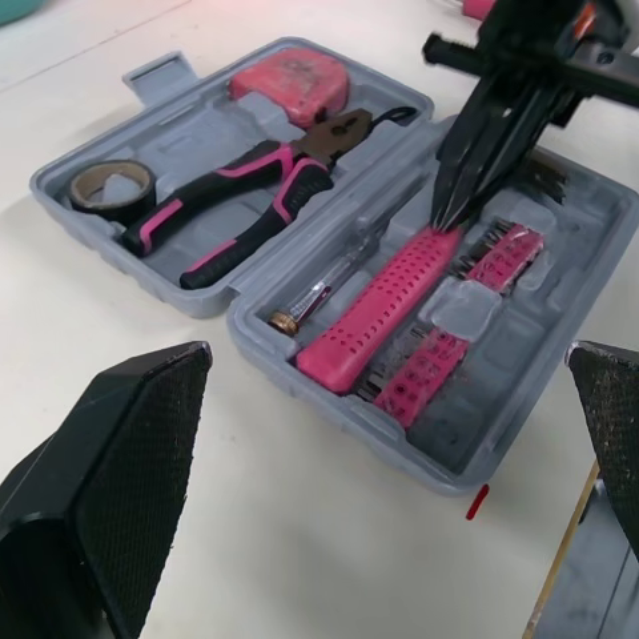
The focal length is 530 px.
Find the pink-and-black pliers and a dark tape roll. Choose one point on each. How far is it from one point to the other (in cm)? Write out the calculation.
Pink-and-black pliers: at (301, 163), depth ≈ 27.9 cm
Dark tape roll: at (91, 179), depth ≈ 26.9 cm
Offset across the image ≈ 10.8 cm
Depth offset = 27.9 − 26.9 = 1.0 cm
Total distance = √(offset across the image² + depth offset²) = √(10.8² + 1.0²) = 10.8 cm
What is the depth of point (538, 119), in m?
0.23
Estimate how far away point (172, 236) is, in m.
0.26
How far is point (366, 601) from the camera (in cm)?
17.9
